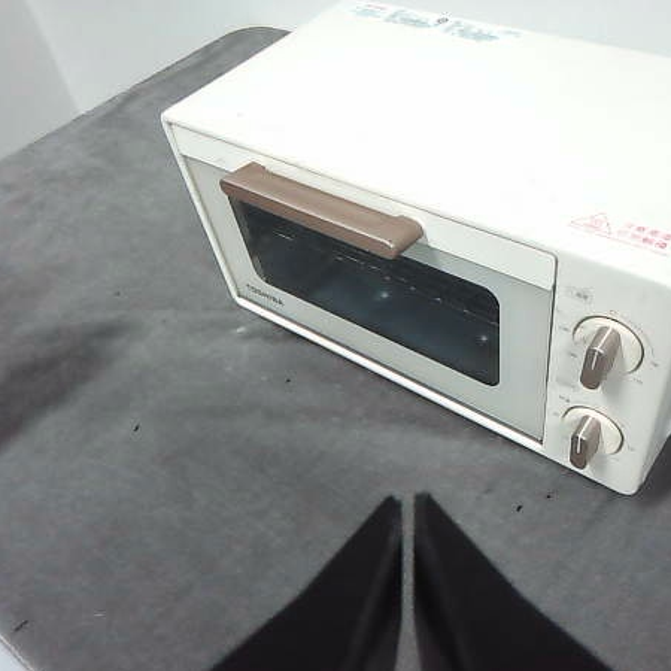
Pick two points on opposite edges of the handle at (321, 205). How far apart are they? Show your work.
Real span: about 2.4 cm
Edges: (313, 229), (326, 192)
Span in pixels = sqrt((326 - 313)^2 + (229 - 192)^2) = 39 px
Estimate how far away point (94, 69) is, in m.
1.289
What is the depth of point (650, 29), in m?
0.700
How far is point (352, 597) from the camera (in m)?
0.085
